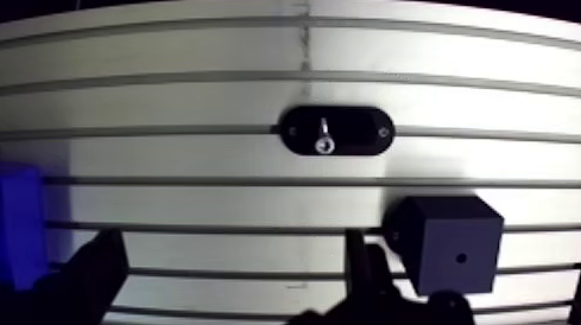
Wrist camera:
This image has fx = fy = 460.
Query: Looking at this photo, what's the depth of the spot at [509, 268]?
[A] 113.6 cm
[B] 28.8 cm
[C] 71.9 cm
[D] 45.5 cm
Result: [D] 45.5 cm
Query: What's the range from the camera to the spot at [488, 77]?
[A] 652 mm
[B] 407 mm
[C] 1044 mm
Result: [B] 407 mm
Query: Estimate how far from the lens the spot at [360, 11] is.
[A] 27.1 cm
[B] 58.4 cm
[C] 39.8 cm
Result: [C] 39.8 cm
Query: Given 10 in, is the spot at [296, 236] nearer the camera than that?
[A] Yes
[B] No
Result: [B] No
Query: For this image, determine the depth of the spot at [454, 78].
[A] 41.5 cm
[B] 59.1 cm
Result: [A] 41.5 cm
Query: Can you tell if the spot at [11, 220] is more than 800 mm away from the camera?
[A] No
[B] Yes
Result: [A] No
